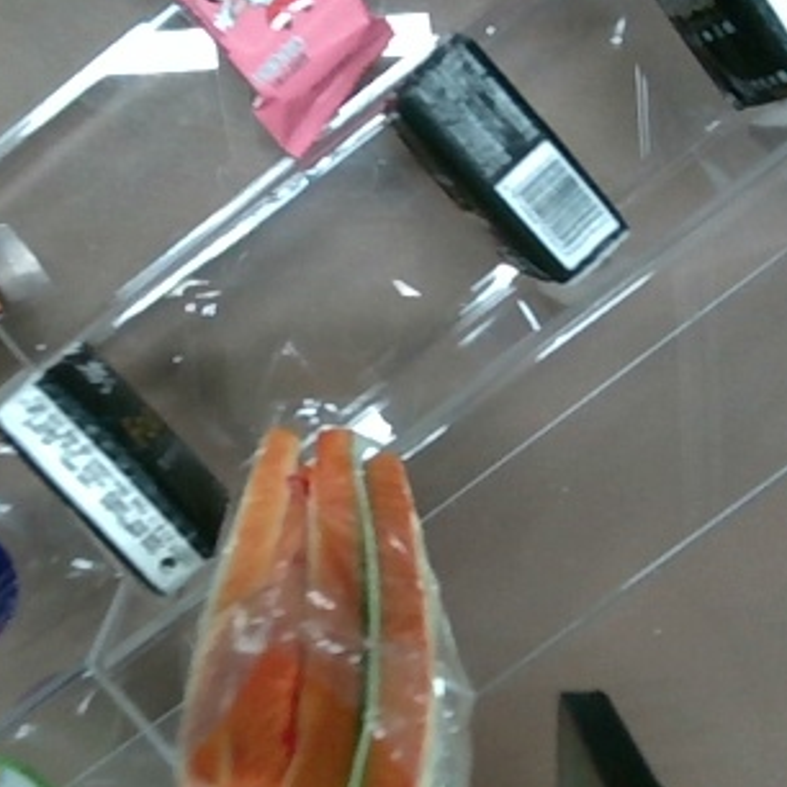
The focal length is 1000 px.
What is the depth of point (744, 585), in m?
0.45
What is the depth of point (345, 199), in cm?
41.5
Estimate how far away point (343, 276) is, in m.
0.42
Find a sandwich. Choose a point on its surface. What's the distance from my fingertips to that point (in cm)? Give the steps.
Where the fingertips would meet: pixel (280, 704), depth ≈ 15.5 cm
Sandwich: pixel (325, 708), depth ≈ 19.4 cm
Forward = object depth − fingertip depth = 19.4 − 15.5 = 3.9 cm
Right of the fingertips ≈ 0.6 cm
Down from the fingertips ≈ 1.4 cm
Straight-line distance = √(forward² + right² + down²) = √(3.9² + 0.6² + 1.4²) = 4.2 cm
